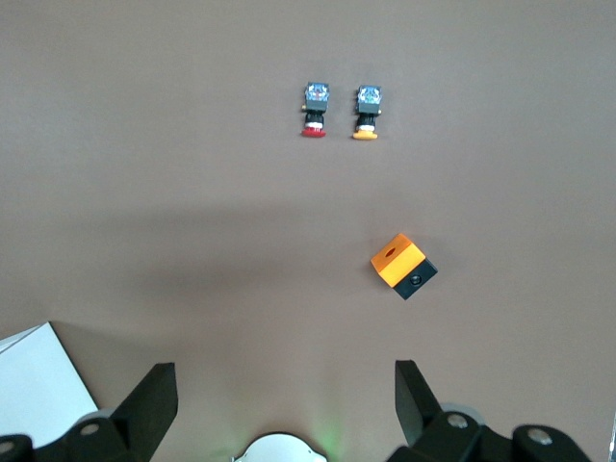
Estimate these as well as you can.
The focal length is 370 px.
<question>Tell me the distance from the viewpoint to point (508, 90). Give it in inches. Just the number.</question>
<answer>23</answer>
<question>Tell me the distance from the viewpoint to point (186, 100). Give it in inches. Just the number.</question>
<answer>23</answer>
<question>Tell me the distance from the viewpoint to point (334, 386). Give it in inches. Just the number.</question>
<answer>28</answer>
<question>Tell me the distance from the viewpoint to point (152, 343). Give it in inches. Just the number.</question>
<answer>27</answer>
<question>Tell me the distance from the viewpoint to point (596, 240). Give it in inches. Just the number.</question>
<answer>26</answer>
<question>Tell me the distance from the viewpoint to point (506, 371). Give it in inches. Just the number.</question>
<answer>28</answer>
